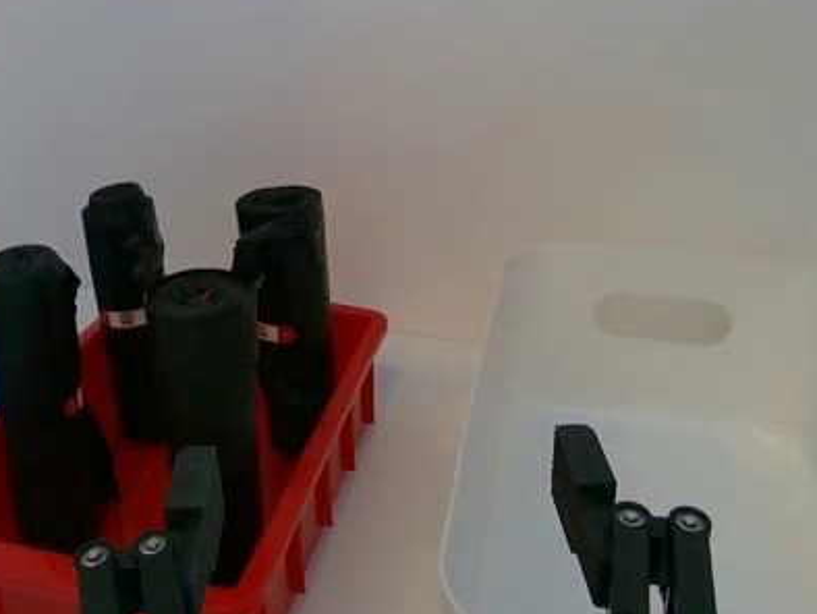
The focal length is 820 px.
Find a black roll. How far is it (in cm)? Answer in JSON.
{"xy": [280, 220], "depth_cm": 43.1}
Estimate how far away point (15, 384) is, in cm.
37.5
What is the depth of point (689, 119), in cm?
51.4
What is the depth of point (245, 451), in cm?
36.4
